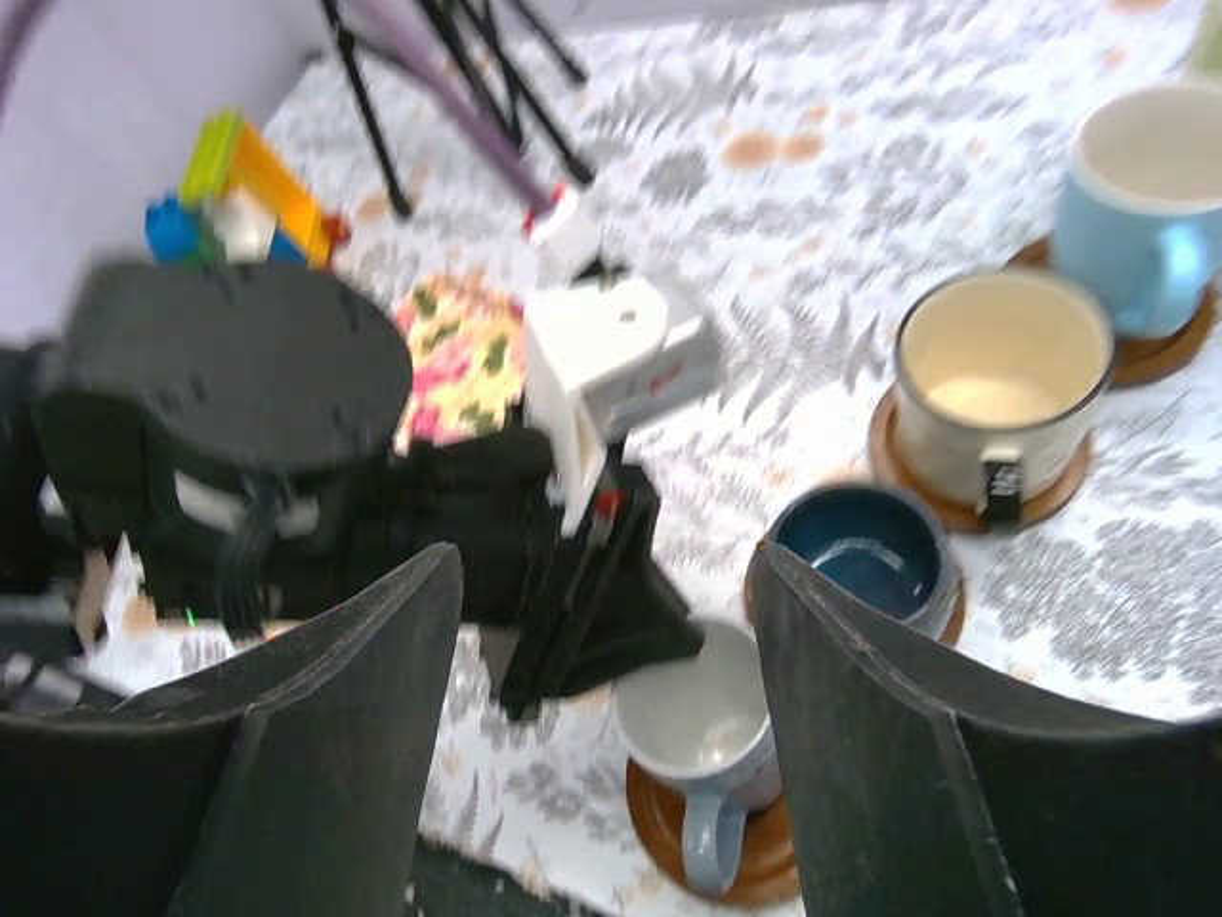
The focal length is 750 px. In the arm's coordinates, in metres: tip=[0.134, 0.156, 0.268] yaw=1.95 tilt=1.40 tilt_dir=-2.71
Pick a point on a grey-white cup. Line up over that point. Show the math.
Grey-white cup: at (694, 721)
Where the gripper would land: (785, 761)
Error right in the image ~ -0.028 m
Error up in the image ~ 0.008 m
Image right, in the arm's axes = (cos(yaw), sin(yaw)) = (cos(1.95), sin(1.95)) = (-0.370, 0.929)
Image up, in the arm's axes = (-sin(yaw), cos(yaw)) = (-0.929, -0.370)
Move = error right * image right + error up * image up = -0.028 * (-0.370, 0.929) + 0.008 * (-0.929, -0.370) = (0.003, -0.029) m
New position = tip + move = (0.134, 0.156) + (0.003, -0.029) = (0.137, 0.127) m
Length of the move = sqrt(0.003**2 + (-0.029)**2) = 0.029 m
Lined up to begin with (within 0.02 m)? 0.029 >= 0.02, so no
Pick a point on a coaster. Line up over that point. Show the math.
Coaster: at (1142, 362)
Where the gripper would land: (785, 761)
Error right in the image ~ 0.210 m
Error up in the image ~ 0.187 m
Image right, in the arm's axes = (cos(yaw), sin(yaw)) = (cos(1.95), sin(1.95)) = (-0.370, 0.929)
Image up, in the arm's axes = (-sin(yaw), cos(yaw)) = (-0.929, -0.370)
Move = error right * image right + error up * image up = 0.210 * (-0.370, 0.929) + 0.187 * (-0.929, -0.370) = (-0.251, 0.126) m
New position = tip + move = (0.134, 0.156) + (-0.251, 0.126) = (-0.117, 0.282) m
Length of the move = sqrt((-0.251)**2 + 0.126**2) = 0.281 m
Lined up to begin with (within 0.02 m)? 0.281 >= 0.02, so no
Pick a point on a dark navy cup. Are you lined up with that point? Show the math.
Dark navy cup: at (867, 535)
Where the gripper would land: (785, 761)
Error right in the image ~ 0.056 m
Error up in the image ~ 0.099 m
Image right, in the arm's axes = (cos(yaw), sin(yaw)) = (cos(1.95), sin(1.95)) = (-0.370, 0.929)
Image up, in the arm's axes = (-sin(yaw), cos(yaw)) = (-0.929, -0.370)
Move = error right * image right + error up * image up = 0.056 * (-0.370, 0.929) + 0.099 * (-0.929, -0.370) = (-0.113, 0.015) m
New position = tip + move = (0.134, 0.156) + (-0.113, 0.015) = (0.021, 0.171) m
Length of the move = sqrt((-0.113)**2 + 0.015**2) = 0.114 m
Lined up (within 0.02 m)? 0.114 >= 0.02, so no
